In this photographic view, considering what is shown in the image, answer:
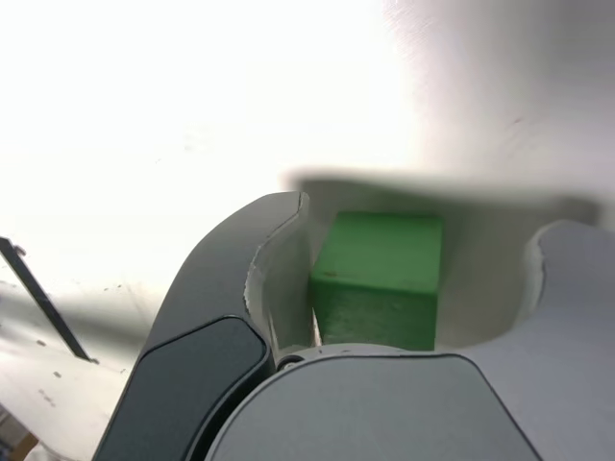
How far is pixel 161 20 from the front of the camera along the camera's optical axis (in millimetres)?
125

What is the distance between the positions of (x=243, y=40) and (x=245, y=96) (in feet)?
0.06

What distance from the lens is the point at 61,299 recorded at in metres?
0.28

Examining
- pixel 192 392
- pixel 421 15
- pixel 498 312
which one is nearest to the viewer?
pixel 192 392

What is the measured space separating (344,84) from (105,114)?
10.5 cm

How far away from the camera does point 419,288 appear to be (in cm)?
10.7

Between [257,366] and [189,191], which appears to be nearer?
[257,366]

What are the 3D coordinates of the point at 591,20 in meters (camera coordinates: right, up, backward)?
(0.070, 0.051, -0.091)

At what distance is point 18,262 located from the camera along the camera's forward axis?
0.27 m

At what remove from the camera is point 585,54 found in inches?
3.75

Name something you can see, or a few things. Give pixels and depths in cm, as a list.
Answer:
- green cube (377, 279): 11.2 cm

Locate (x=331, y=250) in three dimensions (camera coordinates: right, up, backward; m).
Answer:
(0.009, -0.006, -0.127)

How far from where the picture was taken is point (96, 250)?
226mm

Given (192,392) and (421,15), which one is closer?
(192,392)

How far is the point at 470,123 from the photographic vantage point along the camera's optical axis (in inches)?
4.50

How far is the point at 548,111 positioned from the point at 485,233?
0.152 ft

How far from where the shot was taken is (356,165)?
13.6 cm

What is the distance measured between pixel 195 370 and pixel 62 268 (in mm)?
238
